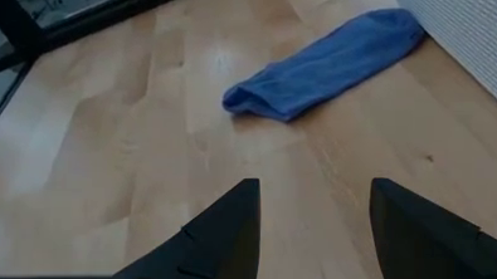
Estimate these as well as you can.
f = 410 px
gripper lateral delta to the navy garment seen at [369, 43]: 2.6 inches to the right
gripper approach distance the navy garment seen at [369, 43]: 9.7 inches
